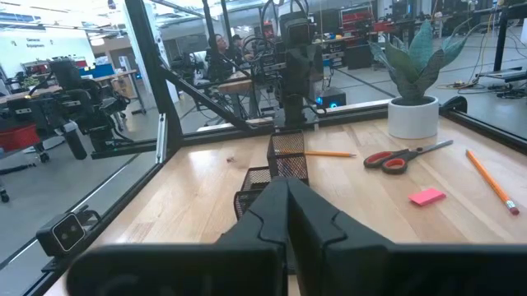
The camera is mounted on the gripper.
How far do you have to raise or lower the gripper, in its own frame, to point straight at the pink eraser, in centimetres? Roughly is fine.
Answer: down 14 centimeters
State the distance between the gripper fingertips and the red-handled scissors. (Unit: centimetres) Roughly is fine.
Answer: 44 centimeters
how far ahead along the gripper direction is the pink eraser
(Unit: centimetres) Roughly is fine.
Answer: 23 centimeters
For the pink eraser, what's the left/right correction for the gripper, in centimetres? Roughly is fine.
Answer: right 22 centimeters
